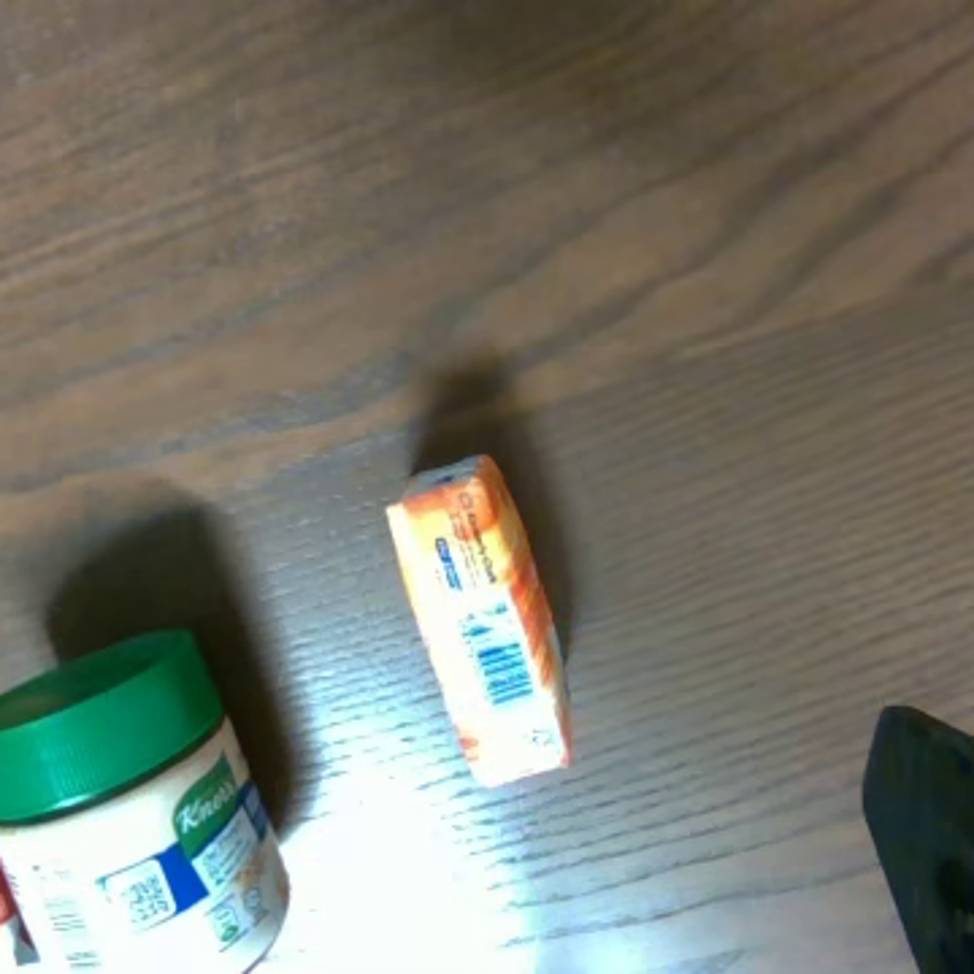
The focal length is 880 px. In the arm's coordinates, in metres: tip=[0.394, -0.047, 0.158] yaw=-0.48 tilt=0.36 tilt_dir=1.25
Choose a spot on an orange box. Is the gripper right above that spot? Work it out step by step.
Orange box: pixel (466, 558)
Where the gripper would land: (431, 595)
Offset right in the image ≈ 0.008 m
Offset up in the image ≈ 0.009 m
Image right, in the arm's axes = (cos(yaw), sin(yaw)) = (cos(-0.48), sin(-0.48)) = (0.887, -0.462)
Image up, in the arm's axes = (-sin(yaw), cos(yaw)) = (0.462, 0.887)
Move = offset right × image right + offset up × image up = 0.008 × (0.887, -0.462) + 0.009 × (0.462, 0.887) = (0.011, 0.004) m
Target = tip + move = (0.394, -0.047) + (0.011, 0.004) = (0.405, -0.043) m
Length of the move = √(0.011² + 0.004²) = 0.012 m
Lined up (within 0.02 m)? 0.012 < 0.02, so yes
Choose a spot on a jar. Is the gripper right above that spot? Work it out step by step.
Jar: pixel (128, 826)
Where the gripper would land: (431, 595)
Offset right in the image ≈ -0.072 m
Offset up in the image ≈ -0.055 m
Image right, in the arm's axes = (cos(yaw), sin(yaw)) = (cos(-0.48), sin(-0.48)) = (0.887, -0.462)
Image up, in the arm's axes = (-sin(yaw), cos(yaw)) = (0.462, 0.887)
Move = offset right × image right + offset up × image up = -0.072 × (0.887, -0.462) + (-0.055) × (0.462, 0.887) = (-0.089, -0.016) m
Target = tip + move = (0.394, -0.047) + (-0.089, -0.016) = (0.305, -0.063) m
Length of the move = √((-0.089)² + (-0.016)²) = 0.090 m
Lined up (within 0.02 m)? 0.090 ≥ 0.02, so no
